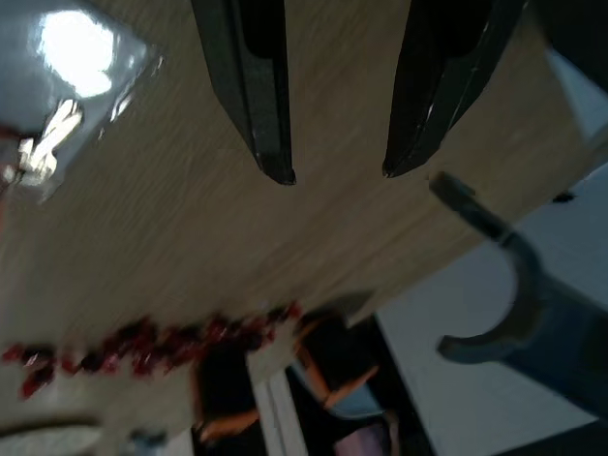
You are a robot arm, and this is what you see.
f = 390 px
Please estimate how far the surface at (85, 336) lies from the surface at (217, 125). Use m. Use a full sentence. As the crow flies, the surface at (85, 336) to the surface at (217, 125) is 0.236 meters.
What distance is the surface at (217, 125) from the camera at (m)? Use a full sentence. Along the camera's viewing axis, the surface at (217, 125) is 0.196 meters out.
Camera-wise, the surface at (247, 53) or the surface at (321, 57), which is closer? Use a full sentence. Out of the surface at (247, 53) and the surface at (321, 57), closest to the camera is the surface at (247, 53).
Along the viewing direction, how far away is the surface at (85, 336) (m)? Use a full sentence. The estimated depth of the surface at (85, 336) from the camera is 0.322 meters.
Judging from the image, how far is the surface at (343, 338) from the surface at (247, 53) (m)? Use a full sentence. The distance separating the surface at (343, 338) and the surface at (247, 53) is roughly 0.416 meters.
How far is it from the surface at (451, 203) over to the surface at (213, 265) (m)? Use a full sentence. The vector from the surface at (451, 203) to the surface at (213, 265) has a length of 0.188 meters.
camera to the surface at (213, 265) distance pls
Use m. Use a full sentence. The depth of the surface at (213, 265) is 0.302 meters.
